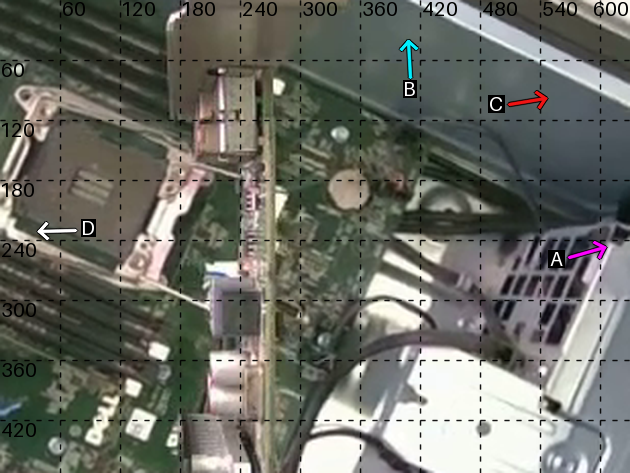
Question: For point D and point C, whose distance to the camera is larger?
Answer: point D

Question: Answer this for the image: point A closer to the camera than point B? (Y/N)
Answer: N.

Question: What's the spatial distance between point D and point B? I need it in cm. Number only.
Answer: 19.1

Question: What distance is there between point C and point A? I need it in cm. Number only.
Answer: 8.0

